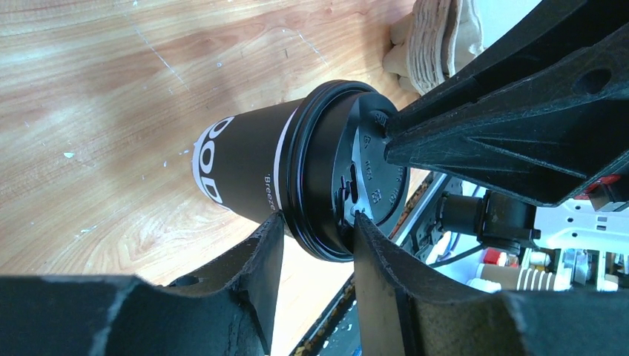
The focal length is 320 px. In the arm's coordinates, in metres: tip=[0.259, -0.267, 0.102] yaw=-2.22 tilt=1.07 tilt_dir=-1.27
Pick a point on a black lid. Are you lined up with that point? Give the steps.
Black lid: pixel (327, 170)
Spot straight below the gripper: (217, 197)
Offset right in the image: about -0.014 m (as if seen from straight overhead; perspective puts the point's pixel right of the landing spot)
Offset up in the image: about 0.023 m
Image right, in the arm's axes = (cos(yaw), sin(yaw)) = (cos(-2.22), sin(-2.22)) = (-0.605, -0.797)
Image up, in the arm's axes = (-sin(yaw), cos(yaw)) = (0.797, -0.605)
Move = offset right * image right + offset up * image up = -0.014 * (-0.605, -0.797) + 0.023 * (0.797, -0.605) = (0.027, -0.003) m
Goal = tip + move = (0.259, -0.267) + (0.027, -0.003) = (0.286, -0.270) m
Length of the move = sqrt(0.027^2 + (-0.003)^2) = 0.027 m
Lined up (within 0.02 m)? 0.027 >= 0.02, so no
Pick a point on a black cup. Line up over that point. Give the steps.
Black cup: pixel (238, 164)
Spot straight below the gripper: (217, 197)
Offset right in the image: about -0.015 m (as if seen from straight overhead; perspective puts the point's pixel right of the landing spot)
Offset up in the image: about 0.024 m
Image right, in the arm's axes = (cos(yaw), sin(yaw)) = (cos(-2.22), sin(-2.22)) = (-0.605, -0.797)
Image up, in the arm's axes = (-sin(yaw), cos(yaw)) = (0.797, -0.605)
Move = offset right * image right + offset up * image up = -0.015 * (-0.605, -0.797) + 0.024 * (0.797, -0.605) = (0.028, -0.003) m
Goal = tip + move = (0.259, -0.267) + (0.028, -0.003) = (0.287, -0.270) m
Length of the move = sqrt(0.028^2 + (-0.003)^2) = 0.028 m
Already lined up (within 0.02 m)? 0.028 >= 0.02, so no
